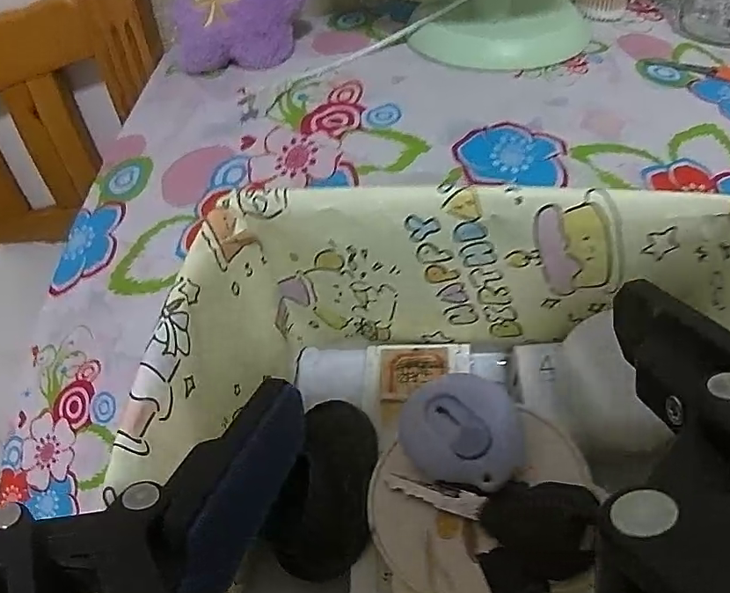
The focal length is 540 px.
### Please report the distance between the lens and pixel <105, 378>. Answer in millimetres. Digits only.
274

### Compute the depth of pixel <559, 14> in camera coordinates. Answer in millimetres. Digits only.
424

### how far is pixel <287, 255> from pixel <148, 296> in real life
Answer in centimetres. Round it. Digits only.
15

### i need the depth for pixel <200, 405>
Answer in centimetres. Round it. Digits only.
17

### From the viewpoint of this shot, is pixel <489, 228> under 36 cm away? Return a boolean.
True

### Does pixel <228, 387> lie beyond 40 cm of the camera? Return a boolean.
False

